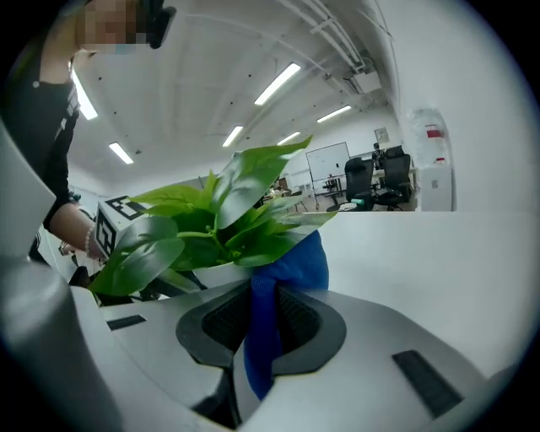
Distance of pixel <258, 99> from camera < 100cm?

nope

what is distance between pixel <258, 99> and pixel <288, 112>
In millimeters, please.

~2072mm

